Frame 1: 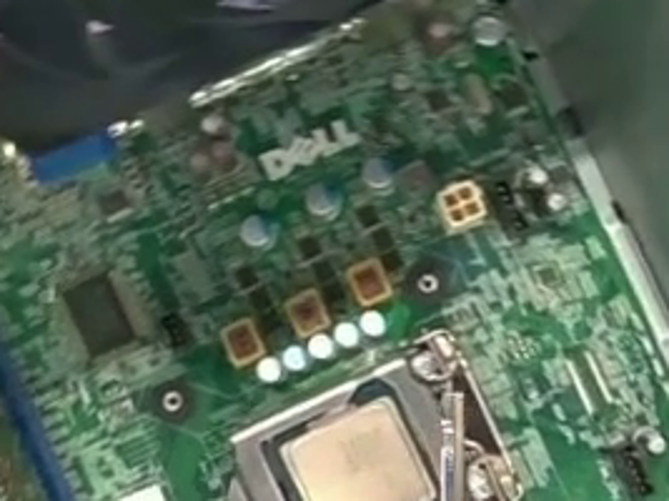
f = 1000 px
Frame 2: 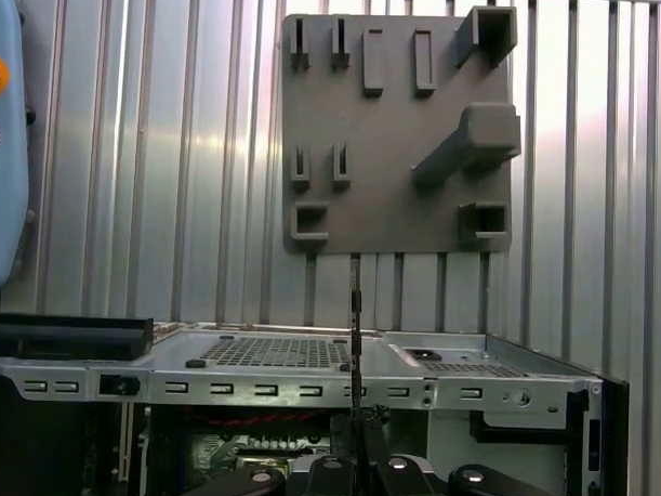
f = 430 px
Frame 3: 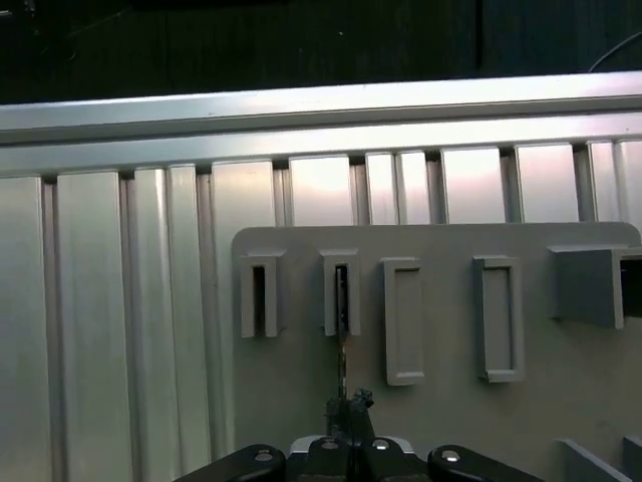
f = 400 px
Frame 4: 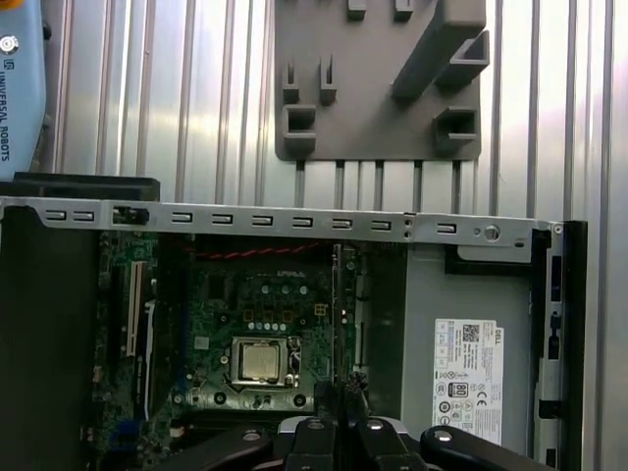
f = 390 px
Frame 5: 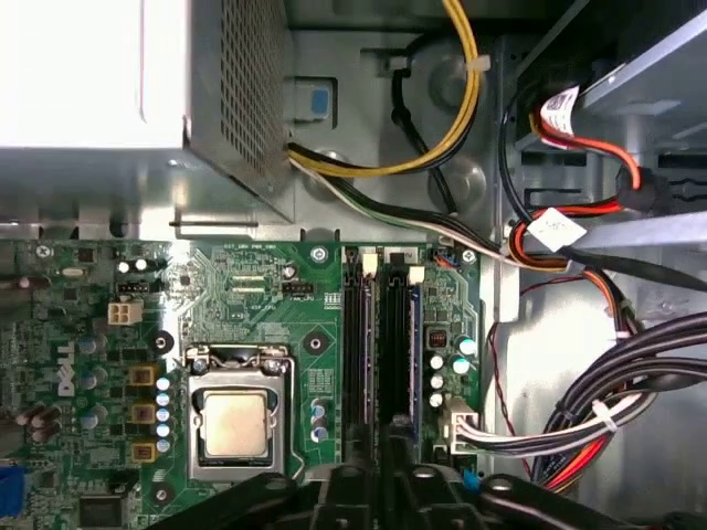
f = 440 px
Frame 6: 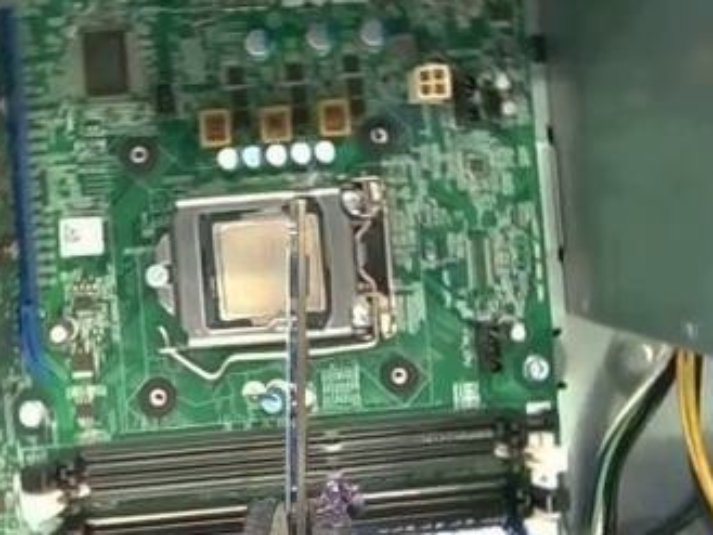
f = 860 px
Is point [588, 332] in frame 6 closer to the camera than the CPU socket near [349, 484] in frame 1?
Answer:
No.
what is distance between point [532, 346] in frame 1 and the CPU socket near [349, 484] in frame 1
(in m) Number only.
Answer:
0.061
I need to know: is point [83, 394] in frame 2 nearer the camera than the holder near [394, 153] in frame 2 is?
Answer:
Yes.
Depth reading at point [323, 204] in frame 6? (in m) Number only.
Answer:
0.263
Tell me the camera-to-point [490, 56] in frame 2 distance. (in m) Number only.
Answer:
0.396
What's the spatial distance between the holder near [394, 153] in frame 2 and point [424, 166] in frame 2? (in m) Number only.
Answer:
0.048
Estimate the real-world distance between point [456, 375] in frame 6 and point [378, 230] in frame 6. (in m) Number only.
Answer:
0.052
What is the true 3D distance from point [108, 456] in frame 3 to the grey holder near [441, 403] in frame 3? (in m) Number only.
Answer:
0.168
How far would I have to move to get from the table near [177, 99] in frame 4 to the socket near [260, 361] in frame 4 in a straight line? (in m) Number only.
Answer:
0.268
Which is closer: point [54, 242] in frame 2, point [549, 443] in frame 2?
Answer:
point [549, 443] in frame 2
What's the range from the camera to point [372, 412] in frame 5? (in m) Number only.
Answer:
0.209
